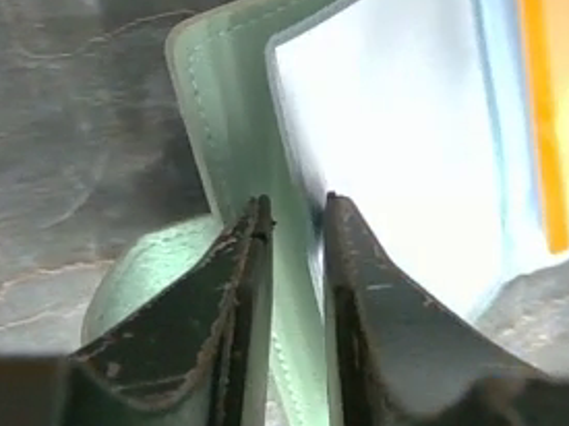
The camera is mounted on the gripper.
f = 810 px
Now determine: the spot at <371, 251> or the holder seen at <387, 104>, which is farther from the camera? holder seen at <387, 104>
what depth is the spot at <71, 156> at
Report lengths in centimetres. 15.8
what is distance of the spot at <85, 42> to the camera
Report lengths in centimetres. 14.9
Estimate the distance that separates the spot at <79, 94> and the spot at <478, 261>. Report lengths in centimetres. 10.3
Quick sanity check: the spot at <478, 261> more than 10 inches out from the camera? no
